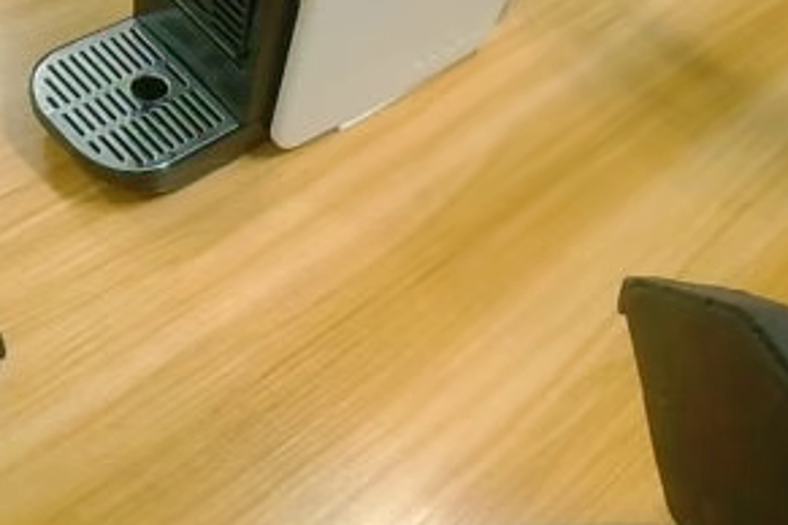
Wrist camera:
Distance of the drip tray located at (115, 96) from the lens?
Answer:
Somewhere near 38.1 cm.
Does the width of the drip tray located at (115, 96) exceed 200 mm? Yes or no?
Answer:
no
